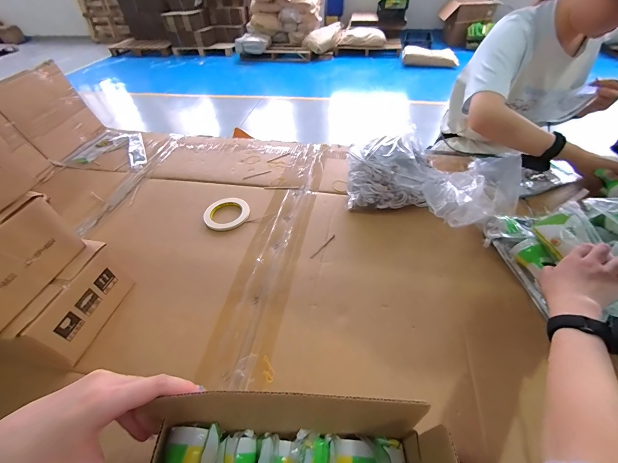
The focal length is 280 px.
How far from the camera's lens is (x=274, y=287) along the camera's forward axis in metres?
0.531

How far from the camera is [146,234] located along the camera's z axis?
0.656 metres

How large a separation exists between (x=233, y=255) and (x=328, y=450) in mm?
391

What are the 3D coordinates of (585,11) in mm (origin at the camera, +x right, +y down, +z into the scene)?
(650, -519, 661)

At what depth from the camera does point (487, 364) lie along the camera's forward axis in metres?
0.424

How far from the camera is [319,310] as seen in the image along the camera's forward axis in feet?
1.645

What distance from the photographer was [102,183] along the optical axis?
802 millimetres

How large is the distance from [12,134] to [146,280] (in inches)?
25.31

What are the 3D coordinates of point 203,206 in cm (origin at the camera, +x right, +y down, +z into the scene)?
(-27.3, -6.5, 71.3)

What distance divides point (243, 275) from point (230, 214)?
7.56 inches

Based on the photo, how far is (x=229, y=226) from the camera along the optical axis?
0.665 metres

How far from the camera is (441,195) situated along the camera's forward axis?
22.01 inches

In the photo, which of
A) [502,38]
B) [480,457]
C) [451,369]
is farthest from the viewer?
[502,38]

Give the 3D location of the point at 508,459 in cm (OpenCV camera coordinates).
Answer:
(25.2, 28.8, 35.0)

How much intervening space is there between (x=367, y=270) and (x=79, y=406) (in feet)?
1.501

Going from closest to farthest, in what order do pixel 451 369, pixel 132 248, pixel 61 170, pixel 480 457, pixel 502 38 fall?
1. pixel 480 457
2. pixel 451 369
3. pixel 132 248
4. pixel 502 38
5. pixel 61 170

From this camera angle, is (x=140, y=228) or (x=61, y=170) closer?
(x=140, y=228)

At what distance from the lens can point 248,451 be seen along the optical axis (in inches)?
12.70

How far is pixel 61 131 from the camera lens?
889 millimetres

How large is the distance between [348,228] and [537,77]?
0.731 m

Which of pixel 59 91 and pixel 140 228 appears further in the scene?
pixel 59 91

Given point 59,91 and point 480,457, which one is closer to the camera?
point 480,457

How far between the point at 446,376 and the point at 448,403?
0.036 metres
